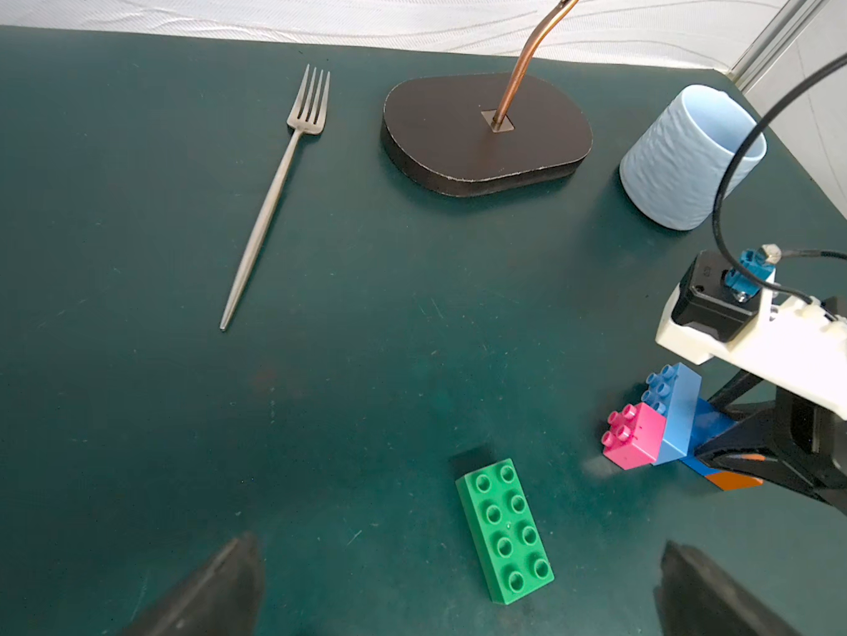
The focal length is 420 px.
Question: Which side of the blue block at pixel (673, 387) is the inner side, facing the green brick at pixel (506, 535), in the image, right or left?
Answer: left

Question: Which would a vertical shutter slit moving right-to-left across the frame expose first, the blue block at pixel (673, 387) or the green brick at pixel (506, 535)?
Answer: the blue block

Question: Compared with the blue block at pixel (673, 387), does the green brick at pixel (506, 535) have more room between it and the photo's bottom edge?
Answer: no

